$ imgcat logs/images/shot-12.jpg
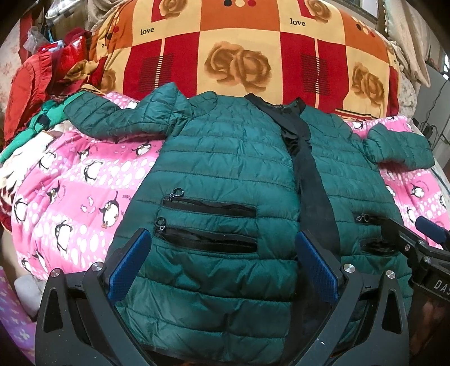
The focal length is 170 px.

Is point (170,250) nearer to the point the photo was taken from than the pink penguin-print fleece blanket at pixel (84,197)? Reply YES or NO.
YES

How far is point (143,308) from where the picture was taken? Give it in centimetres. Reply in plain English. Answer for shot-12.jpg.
The distance from the camera to point (143,308) comes out to 13.2 cm.

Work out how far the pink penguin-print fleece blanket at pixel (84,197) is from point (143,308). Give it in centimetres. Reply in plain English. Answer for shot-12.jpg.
distance from the pink penguin-print fleece blanket at pixel (84,197) to point (143,308) is roughly 21.7 cm

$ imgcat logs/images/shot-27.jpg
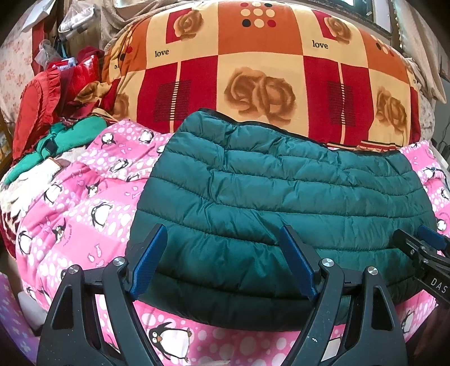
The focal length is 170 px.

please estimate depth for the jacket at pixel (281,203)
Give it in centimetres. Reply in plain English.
The distance from the camera to the jacket at pixel (281,203) is 16.7 cm.

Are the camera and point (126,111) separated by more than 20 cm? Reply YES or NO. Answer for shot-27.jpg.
YES

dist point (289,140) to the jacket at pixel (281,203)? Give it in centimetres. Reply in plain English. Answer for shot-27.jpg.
Point (289,140) and the jacket at pixel (281,203) are 10.8 cm apart.

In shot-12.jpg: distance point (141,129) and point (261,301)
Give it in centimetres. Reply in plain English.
In the real scene, point (141,129) and point (261,301) are separated by 31.3 cm, point to point.

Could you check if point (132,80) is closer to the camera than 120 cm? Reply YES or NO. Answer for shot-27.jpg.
YES

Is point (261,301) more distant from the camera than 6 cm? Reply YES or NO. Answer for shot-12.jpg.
YES

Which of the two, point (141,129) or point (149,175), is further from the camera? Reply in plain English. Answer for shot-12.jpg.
Ranking point (141,129) and point (149,175) by depth, the farther comes out as point (141,129).

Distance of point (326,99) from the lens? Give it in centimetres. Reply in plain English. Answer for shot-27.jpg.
Along the camera's viewing axis, point (326,99) is 40.4 cm out.

